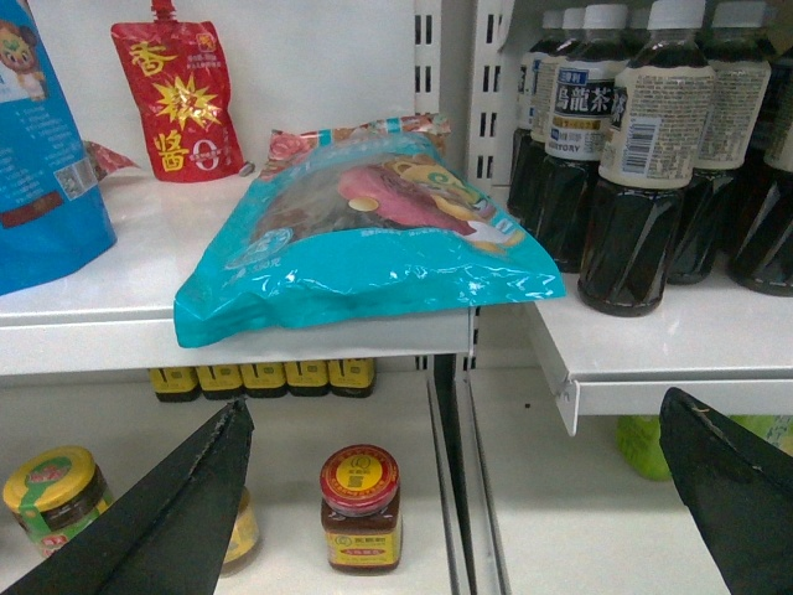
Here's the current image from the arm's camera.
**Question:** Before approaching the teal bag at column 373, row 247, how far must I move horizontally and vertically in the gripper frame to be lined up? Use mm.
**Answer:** left by 26 / down by 39

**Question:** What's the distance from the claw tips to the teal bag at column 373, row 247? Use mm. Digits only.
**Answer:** 182

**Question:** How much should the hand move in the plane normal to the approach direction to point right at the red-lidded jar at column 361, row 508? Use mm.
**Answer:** left by 46 / down by 289

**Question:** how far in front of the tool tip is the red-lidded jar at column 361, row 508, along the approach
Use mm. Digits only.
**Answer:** 199

